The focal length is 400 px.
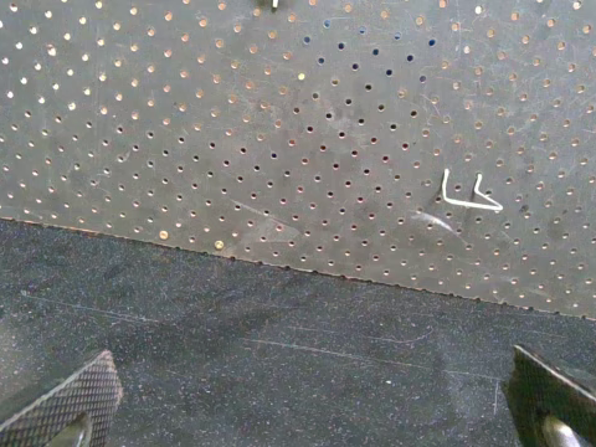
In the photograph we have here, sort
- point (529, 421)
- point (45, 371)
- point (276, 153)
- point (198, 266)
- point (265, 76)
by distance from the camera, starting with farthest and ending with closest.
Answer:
1. point (198, 266)
2. point (276, 153)
3. point (265, 76)
4. point (45, 371)
5. point (529, 421)

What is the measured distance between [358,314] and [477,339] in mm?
100

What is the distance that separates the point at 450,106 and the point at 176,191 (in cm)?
23.7

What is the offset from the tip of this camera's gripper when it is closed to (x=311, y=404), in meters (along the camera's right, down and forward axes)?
(0.007, 0.081, 0.162)

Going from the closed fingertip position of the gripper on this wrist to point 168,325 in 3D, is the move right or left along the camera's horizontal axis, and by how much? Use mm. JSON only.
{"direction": "left", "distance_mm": 97}

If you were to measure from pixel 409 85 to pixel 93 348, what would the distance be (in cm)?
29.4

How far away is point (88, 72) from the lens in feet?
1.05

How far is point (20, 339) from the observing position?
0.884 feet

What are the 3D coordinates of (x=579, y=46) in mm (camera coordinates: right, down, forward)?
(201, -127, 284)

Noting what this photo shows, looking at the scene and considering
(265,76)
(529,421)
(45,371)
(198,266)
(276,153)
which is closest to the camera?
(529,421)

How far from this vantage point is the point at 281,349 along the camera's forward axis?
0.29m

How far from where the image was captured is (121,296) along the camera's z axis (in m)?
0.32

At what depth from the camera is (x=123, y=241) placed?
37.6cm

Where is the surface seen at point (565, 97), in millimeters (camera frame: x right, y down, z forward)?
(201, -95, 298)

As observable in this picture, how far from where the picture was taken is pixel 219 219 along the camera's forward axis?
14.29 inches

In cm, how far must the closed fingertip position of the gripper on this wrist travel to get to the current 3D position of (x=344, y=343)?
22.0

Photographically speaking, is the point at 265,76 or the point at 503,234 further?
the point at 503,234

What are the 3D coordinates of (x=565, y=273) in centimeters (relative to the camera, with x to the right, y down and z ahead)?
(24.1, 4.5, 35.7)

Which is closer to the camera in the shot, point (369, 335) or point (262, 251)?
point (369, 335)

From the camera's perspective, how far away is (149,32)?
30.3cm

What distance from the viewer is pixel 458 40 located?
0.29 metres

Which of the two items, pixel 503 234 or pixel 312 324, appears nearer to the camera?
pixel 312 324

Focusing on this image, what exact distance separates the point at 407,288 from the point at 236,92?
0.757 ft

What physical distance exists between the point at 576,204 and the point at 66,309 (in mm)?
412

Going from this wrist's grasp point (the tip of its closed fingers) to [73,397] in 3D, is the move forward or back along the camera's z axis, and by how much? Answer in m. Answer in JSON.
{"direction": "back", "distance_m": 0.018}

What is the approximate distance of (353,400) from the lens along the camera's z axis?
266 millimetres

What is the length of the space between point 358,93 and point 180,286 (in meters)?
0.21
